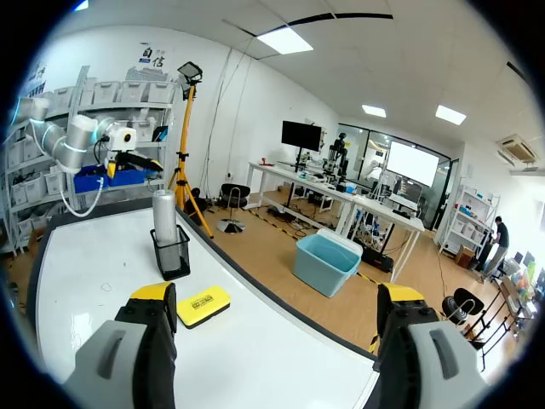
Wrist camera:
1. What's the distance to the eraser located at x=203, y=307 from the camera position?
~27.3 cm.
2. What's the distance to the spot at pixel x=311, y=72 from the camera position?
~271.9 cm.
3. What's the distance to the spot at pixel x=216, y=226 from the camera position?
~218.1 cm.
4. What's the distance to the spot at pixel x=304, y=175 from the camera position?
~214.2 cm.
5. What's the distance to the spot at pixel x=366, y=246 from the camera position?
~218.5 cm.
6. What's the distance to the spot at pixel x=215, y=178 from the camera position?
~281.2 cm.
